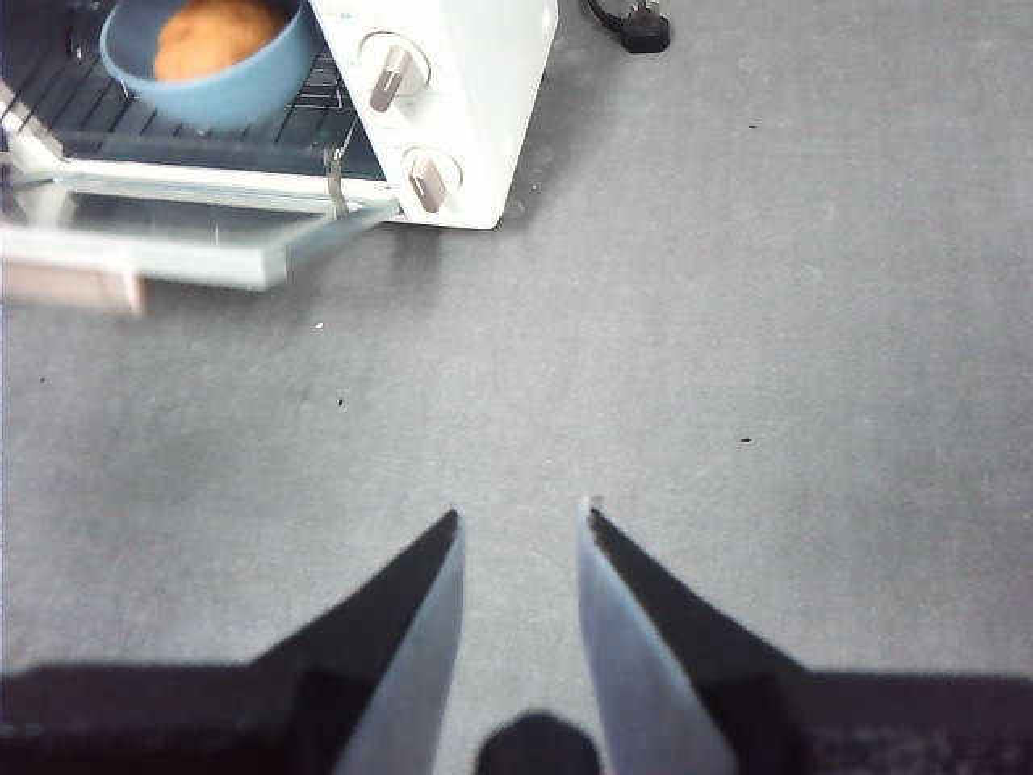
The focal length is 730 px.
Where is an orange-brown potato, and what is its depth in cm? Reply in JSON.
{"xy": [212, 36], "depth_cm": 40.7}
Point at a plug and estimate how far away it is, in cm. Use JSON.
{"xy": [633, 25], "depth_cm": 56.7}
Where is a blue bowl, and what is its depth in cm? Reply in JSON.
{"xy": [244, 83], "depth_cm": 40.4}
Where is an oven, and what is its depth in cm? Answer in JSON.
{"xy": [486, 67], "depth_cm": 40.2}
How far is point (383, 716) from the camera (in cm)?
7.8
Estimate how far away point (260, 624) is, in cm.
39.9
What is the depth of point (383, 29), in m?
0.347
